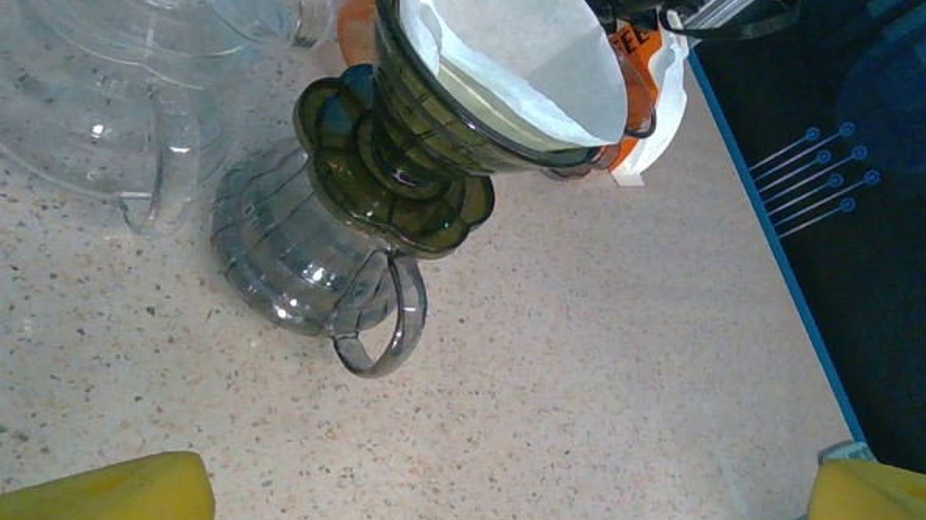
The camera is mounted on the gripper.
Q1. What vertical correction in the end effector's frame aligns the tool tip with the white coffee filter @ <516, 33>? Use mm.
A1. Up: 44 mm

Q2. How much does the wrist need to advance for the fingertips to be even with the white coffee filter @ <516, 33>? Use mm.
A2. 203 mm

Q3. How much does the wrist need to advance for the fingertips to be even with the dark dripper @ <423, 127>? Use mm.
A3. 140 mm

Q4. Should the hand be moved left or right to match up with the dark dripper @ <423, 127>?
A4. Left

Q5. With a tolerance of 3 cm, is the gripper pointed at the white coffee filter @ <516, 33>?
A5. No

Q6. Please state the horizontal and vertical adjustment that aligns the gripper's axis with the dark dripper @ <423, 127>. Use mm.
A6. Left: 30 mm / up: 20 mm

